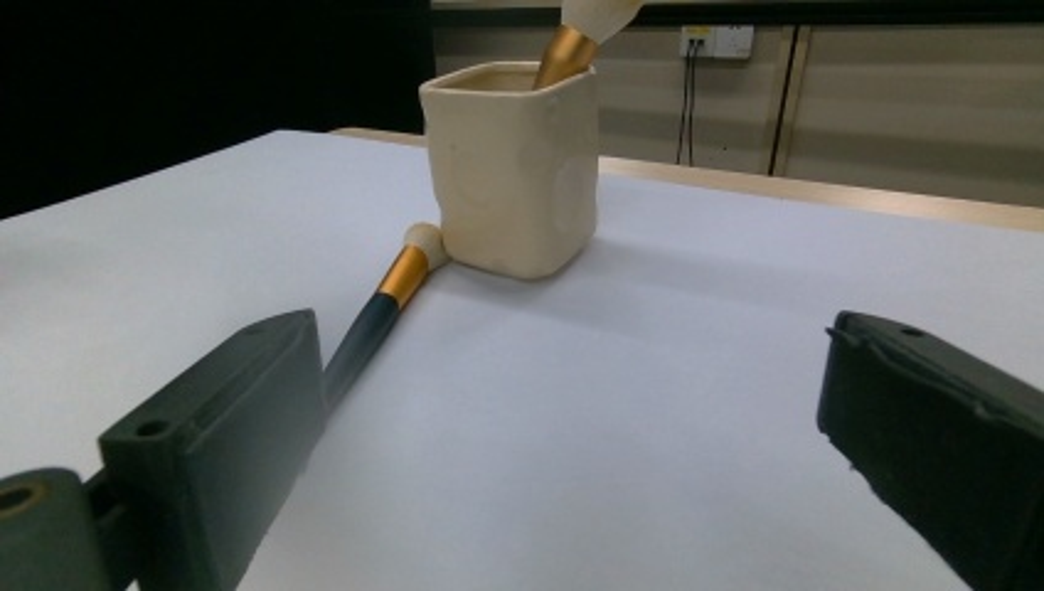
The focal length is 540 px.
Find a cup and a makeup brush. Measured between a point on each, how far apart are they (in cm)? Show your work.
Cup: pixel (513, 134), depth ≈ 26.4 cm
Makeup brush: pixel (574, 48), depth ≈ 28.3 cm
Gap across the image ≈ 6.1 cm
Depth gap = 28.3 − 26.4 = 1.9 cm
Straight-line distance = √(gap across the image² + depth gap²) = √(6.1² + 1.9²) = 6.4 cm
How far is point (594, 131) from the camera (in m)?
0.310
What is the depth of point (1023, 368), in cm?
22.8
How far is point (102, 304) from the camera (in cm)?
33.3
